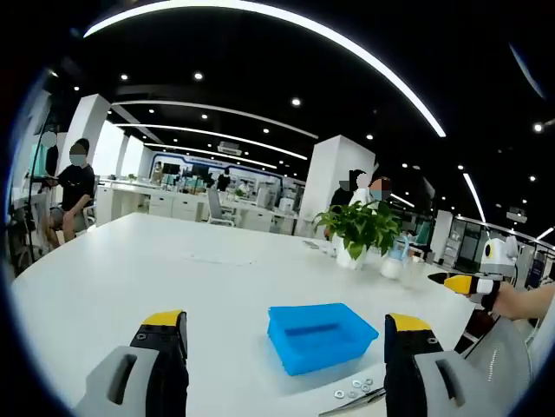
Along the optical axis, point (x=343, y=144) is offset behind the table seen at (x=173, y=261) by 264.5 cm.
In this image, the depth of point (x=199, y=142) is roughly 495.4 cm.
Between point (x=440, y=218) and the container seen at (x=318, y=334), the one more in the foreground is the container seen at (x=318, y=334).
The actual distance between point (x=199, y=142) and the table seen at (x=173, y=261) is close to 585.1 cm.
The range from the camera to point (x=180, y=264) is 46.0 cm.
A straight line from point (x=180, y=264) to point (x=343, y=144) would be 341.4 cm long.
